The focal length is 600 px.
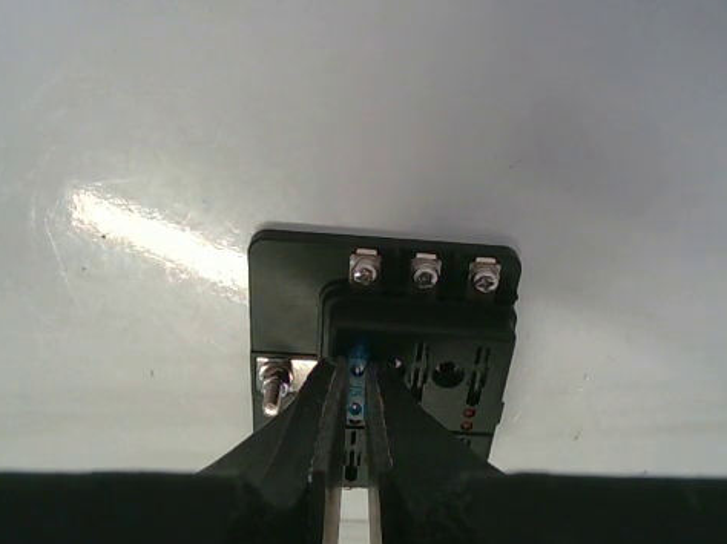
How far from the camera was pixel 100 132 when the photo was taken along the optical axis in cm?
14.3

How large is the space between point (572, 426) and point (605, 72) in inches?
4.13

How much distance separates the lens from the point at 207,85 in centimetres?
13.7

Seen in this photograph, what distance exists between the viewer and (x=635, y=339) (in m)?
0.167

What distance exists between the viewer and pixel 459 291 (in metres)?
0.156

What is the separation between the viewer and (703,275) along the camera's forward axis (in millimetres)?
157

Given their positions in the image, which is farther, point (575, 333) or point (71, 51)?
point (575, 333)

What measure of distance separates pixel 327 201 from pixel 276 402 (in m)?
0.059

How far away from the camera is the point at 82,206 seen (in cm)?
15.2

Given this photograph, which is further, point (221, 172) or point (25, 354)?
point (25, 354)

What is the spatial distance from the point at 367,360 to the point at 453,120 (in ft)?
0.201

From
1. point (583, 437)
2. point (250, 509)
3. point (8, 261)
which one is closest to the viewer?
point (250, 509)

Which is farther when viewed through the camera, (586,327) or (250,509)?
(586,327)

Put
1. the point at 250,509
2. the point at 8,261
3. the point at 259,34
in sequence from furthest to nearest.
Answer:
1. the point at 8,261
2. the point at 259,34
3. the point at 250,509

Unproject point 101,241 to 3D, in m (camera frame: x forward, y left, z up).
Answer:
(0.157, 0.068, 0.008)

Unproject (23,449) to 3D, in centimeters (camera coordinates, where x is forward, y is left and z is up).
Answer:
(19.3, 11.1, -5.8)

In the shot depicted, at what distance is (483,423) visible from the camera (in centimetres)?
16.3

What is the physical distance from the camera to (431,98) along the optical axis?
138mm

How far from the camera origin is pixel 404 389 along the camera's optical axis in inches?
4.56

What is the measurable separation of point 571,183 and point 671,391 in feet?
0.250

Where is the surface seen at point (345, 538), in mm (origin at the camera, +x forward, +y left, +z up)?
(210, 6, -95)

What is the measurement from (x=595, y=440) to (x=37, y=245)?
0.563 feet

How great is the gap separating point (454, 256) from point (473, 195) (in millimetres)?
16
